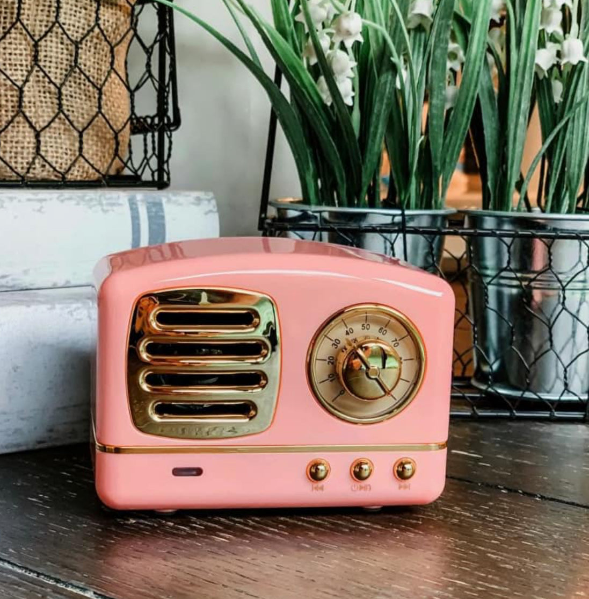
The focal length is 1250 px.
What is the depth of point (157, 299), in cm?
32.1
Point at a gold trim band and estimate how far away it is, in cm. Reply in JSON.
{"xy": [276, 448], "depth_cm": 33.0}
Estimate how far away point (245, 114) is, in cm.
51.3
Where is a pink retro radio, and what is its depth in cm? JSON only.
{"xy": [269, 376], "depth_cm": 32.9}
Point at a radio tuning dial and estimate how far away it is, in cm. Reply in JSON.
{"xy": [366, 363], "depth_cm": 32.9}
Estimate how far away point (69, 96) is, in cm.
44.1
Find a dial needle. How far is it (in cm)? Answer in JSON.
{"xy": [369, 366], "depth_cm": 32.9}
